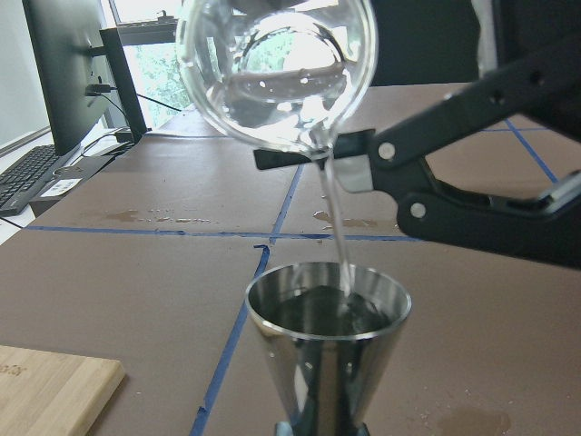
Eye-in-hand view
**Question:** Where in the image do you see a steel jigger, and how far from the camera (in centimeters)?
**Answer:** (326,349), 16.2 cm

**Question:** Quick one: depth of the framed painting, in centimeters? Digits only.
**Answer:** Framed painting not visible.

